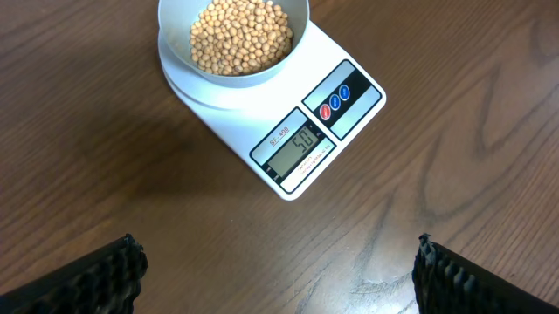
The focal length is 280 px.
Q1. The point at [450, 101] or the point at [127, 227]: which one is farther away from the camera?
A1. The point at [450, 101]

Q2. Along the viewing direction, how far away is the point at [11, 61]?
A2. 29.2 centimeters

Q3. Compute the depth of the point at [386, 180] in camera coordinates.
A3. 28.8 centimeters

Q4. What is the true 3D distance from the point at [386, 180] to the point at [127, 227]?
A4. 25.6 centimeters

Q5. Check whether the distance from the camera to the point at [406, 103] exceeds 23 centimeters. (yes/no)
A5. Yes

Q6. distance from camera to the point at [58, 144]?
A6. 27.7 centimeters

